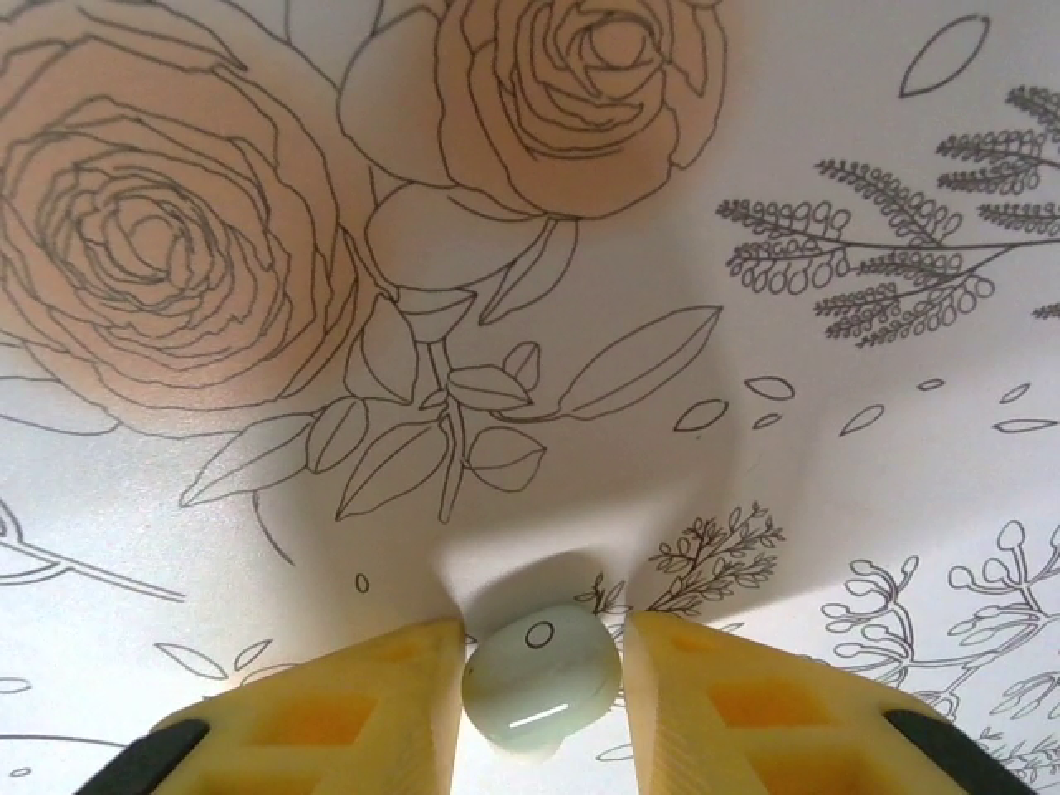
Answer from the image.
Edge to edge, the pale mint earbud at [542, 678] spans 2.1 cm.
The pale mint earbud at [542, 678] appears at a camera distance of 8.4 cm.
